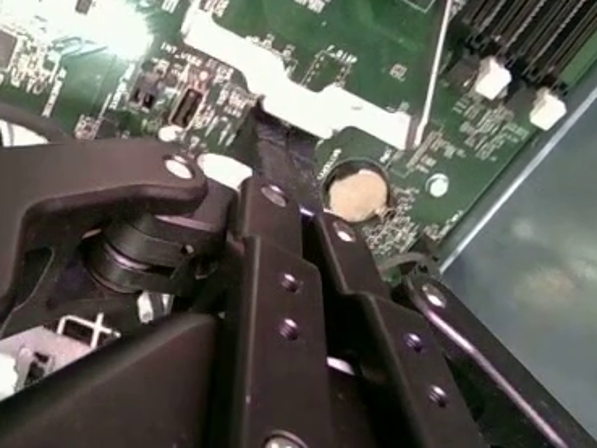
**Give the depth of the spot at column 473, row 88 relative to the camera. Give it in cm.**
19.1cm

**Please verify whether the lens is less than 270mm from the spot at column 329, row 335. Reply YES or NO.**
YES

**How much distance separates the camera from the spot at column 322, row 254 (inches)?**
4.7in

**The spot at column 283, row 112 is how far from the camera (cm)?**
16.0cm

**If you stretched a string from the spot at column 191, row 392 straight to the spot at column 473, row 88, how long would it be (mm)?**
144mm

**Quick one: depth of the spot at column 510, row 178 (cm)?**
22.0cm

